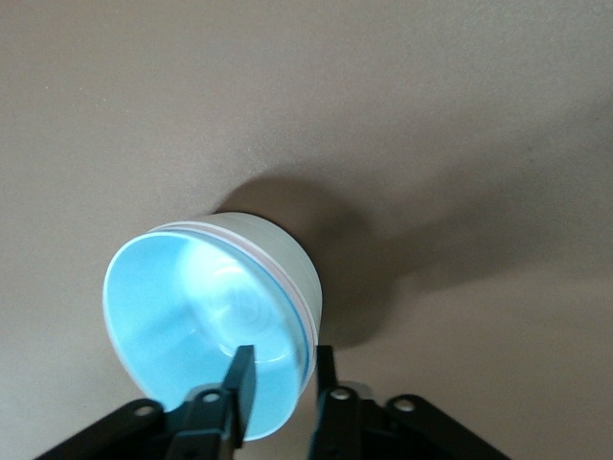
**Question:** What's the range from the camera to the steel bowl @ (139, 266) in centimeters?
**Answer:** No steel bowl in view.

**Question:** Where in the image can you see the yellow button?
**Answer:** Not in this picture.

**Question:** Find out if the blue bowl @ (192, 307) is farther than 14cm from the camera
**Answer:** Yes.

